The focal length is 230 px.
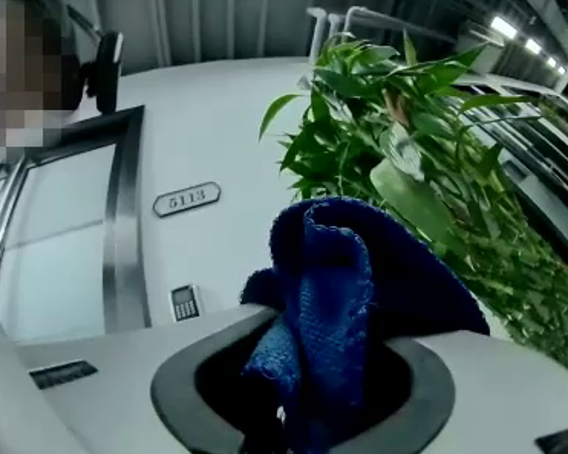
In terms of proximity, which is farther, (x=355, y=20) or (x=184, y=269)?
(x=355, y=20)

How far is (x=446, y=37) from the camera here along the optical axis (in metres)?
1.877

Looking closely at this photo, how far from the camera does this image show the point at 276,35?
166.3 cm

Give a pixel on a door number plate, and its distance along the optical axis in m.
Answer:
(190,201), 0.864 m

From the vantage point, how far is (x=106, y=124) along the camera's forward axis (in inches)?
44.72

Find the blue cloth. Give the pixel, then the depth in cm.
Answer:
(328,297), 8.4 cm

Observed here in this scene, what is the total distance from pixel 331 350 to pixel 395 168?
0.251 meters

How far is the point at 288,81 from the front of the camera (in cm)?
148.6

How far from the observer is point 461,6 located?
62.76 inches

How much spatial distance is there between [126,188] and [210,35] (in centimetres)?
157.0

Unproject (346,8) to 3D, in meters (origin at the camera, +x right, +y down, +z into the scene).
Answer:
(0.559, -2.085, 1.558)

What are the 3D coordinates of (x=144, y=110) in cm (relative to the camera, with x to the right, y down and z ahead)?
(-84.6, -64.7, 116.9)

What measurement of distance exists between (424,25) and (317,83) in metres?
2.940

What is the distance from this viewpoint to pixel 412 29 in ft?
5.445

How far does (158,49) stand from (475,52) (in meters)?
2.133

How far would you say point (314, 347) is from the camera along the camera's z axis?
8.2 centimetres

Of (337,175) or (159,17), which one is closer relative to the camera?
(337,175)

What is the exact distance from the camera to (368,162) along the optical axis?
1.600 feet

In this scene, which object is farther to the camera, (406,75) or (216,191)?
(216,191)
